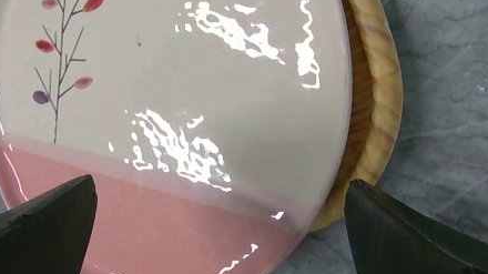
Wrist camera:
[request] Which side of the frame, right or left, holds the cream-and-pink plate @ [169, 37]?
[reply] left
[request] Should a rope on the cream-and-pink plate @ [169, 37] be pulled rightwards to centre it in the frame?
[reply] yes
